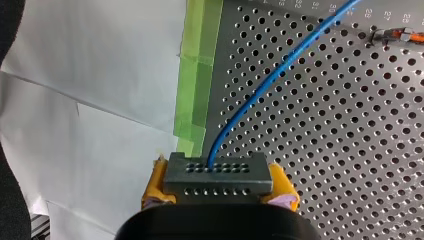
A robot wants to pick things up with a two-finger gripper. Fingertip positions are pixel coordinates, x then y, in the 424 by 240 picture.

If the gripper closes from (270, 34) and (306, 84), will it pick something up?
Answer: Yes

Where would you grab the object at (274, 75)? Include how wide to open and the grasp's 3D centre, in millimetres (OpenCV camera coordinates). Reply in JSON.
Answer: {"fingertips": [[287, 34], [314, 61]], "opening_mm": 28, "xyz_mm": [62, -57, 215]}

